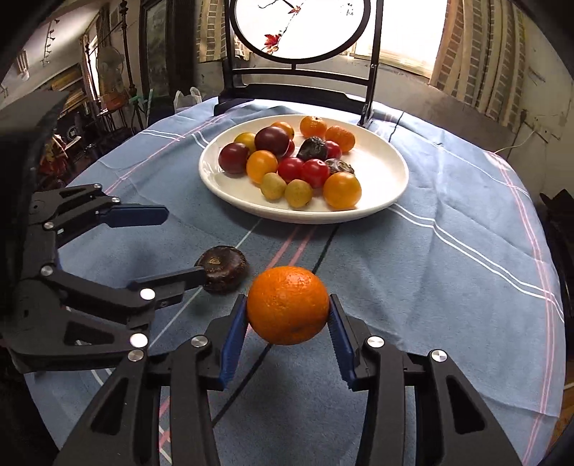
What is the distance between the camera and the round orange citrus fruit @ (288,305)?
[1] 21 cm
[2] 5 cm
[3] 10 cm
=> 3
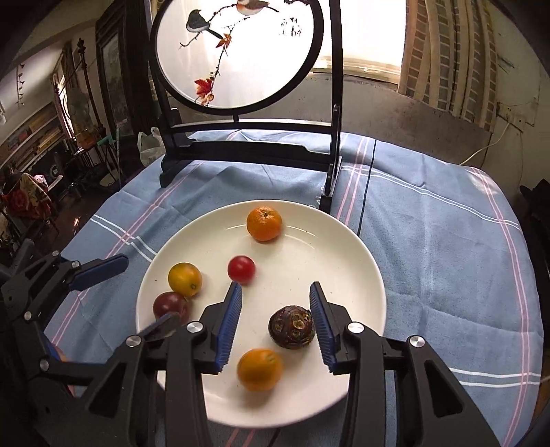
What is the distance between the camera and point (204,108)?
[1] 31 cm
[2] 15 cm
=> 1
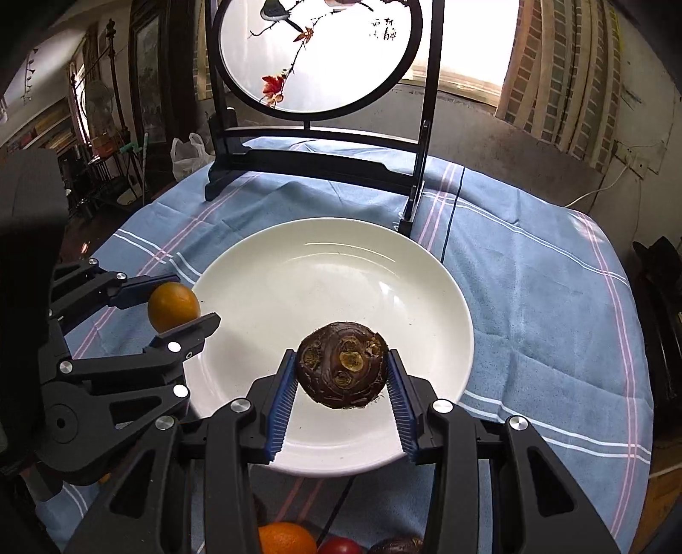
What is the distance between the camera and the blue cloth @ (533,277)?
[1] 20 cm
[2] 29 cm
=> 2
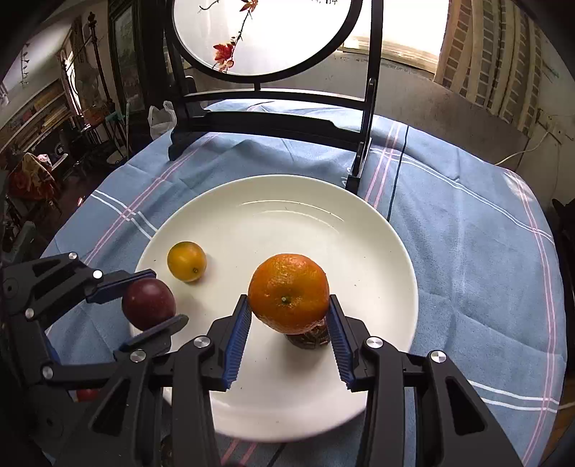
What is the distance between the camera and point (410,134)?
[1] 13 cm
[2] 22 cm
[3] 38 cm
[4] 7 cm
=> 3
